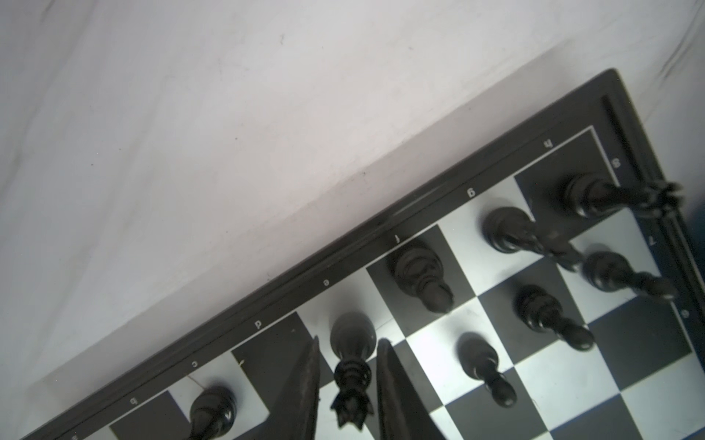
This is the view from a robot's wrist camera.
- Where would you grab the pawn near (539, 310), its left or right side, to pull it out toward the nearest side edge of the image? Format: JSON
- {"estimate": "right"}
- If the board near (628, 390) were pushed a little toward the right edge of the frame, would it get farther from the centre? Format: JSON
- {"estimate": "yes"}
